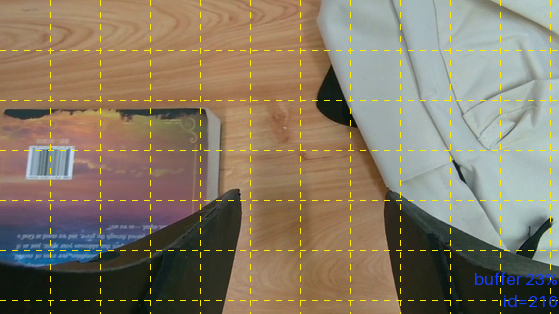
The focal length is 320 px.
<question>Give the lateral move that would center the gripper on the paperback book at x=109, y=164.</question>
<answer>0.138 m to the left</answer>
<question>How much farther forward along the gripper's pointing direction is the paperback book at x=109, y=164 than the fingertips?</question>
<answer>About 0.050 m</answer>
